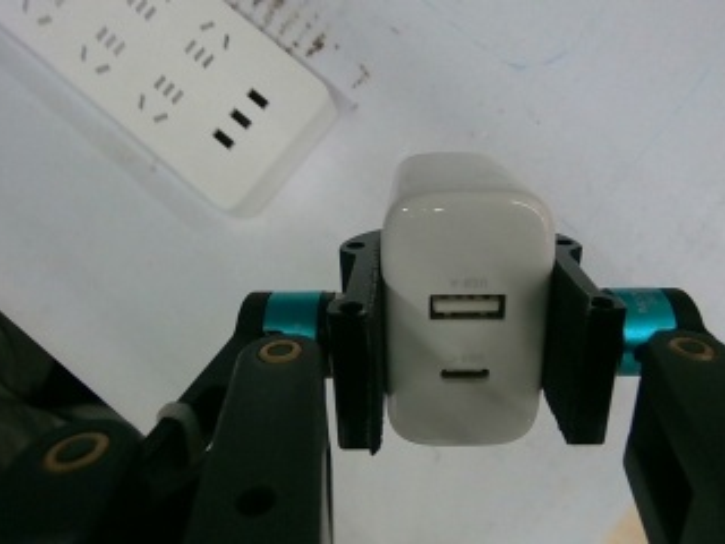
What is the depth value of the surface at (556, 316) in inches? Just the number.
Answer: 3.6
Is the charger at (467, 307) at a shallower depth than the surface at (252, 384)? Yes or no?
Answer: no
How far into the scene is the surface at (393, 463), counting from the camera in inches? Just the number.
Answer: 11.0
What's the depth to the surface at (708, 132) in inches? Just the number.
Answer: 10.7
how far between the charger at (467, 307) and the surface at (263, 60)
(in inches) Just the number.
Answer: 8.8
